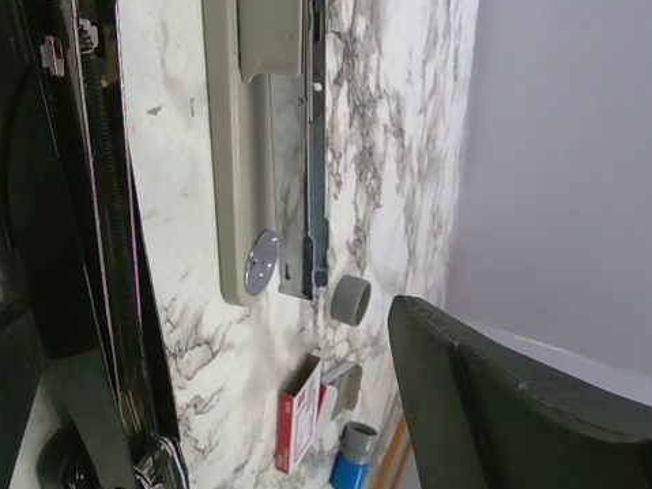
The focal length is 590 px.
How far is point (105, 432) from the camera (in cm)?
15.1
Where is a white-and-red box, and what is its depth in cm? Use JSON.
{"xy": [300, 390], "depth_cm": 35.0}
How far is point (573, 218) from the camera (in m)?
0.754
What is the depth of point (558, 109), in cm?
64.8
